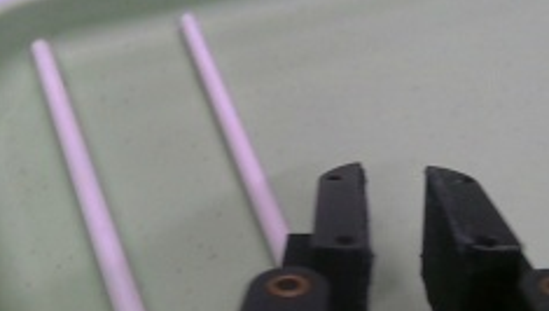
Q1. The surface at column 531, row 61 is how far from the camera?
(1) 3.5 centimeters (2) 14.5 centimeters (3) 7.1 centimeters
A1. (2)

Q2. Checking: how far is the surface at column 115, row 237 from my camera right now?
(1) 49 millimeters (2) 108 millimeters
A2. (2)

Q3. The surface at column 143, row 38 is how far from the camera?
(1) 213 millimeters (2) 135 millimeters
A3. (2)

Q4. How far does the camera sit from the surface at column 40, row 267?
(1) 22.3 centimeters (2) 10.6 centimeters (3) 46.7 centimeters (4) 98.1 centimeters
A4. (2)

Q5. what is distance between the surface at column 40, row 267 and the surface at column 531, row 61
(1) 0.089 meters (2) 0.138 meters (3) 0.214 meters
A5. (2)

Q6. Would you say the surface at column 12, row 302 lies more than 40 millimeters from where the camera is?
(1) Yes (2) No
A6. (1)

